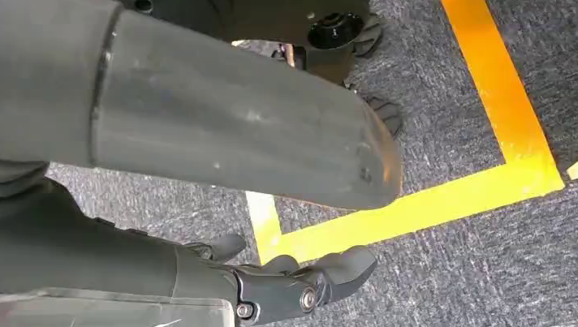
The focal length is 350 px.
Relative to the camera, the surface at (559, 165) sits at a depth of 498 millimeters.
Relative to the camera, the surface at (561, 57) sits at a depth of 520 millimeters.
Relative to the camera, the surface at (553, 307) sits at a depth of 472 millimeters.
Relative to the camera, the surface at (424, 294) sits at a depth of 542 millimeters.
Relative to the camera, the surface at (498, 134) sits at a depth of 538 millimeters.
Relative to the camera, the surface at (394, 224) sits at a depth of 580 millimeters.
